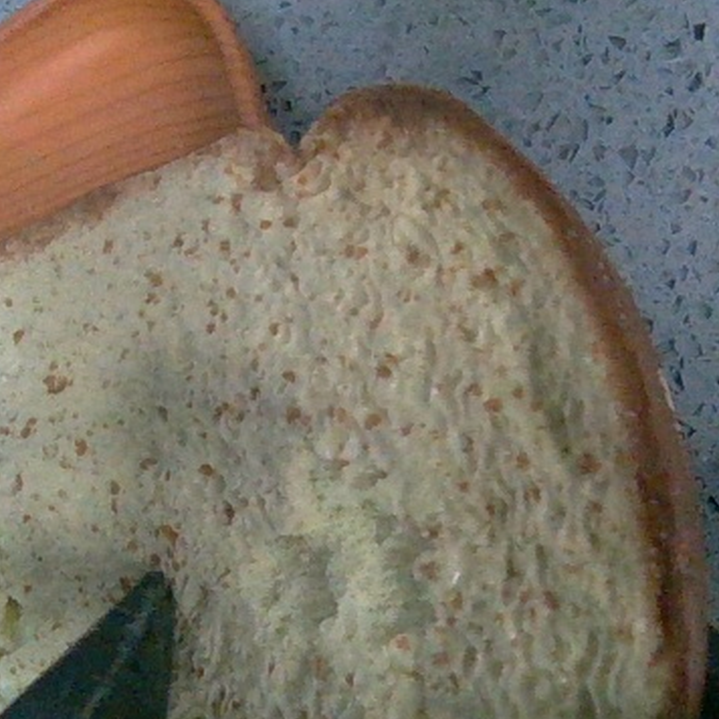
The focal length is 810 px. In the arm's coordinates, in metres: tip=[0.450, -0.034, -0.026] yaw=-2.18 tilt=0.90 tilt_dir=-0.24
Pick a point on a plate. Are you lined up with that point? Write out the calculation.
Plate: at (120, 73)
Where the gripper would land if it went straight down: (397, 597)
Error right in the picture: about -0.053 m
Error up in the picture: about 0.097 m
Picture right, in the arm's axes = (cos(yaw), sin(yaw)) = (cos(-2.18), sin(-2.18)) = (-0.572, -0.820)
Picture up, in the arm's axes = (-sin(yaw), cos(yaw)) = (0.820, -0.572)
Move = error right * picture right + error up * picture up = -0.053 * (-0.572, -0.820) + 0.097 * (0.820, -0.572) = (0.110, -0.012) m
Goal = tip + move = (0.450, -0.034) + (0.110, -0.012) = (0.560, -0.046) m
Length of the move = sqrt(0.110^2 + (-0.012)^2) = 0.111 m
Lined up (within 0.02 m)? 0.111 >= 0.02, so no
